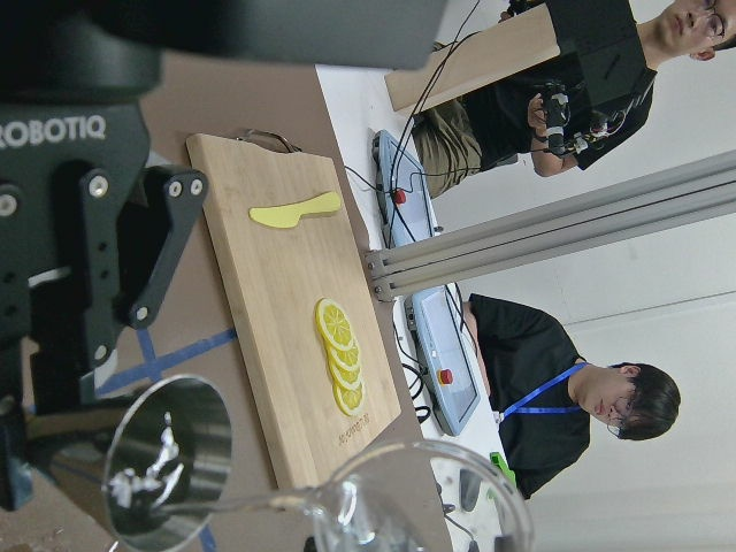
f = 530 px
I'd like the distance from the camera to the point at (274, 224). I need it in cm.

50.9 centimetres

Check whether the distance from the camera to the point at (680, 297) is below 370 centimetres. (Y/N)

Y

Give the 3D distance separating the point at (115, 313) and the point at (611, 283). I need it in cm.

250.8 centimetres

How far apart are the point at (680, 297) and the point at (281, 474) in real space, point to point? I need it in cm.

232.5 centimetres

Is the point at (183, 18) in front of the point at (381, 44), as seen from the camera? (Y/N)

Y

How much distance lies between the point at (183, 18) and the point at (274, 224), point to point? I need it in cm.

45.2 centimetres

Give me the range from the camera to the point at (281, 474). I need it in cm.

45.0 centimetres

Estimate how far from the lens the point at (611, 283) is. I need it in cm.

239.5 centimetres

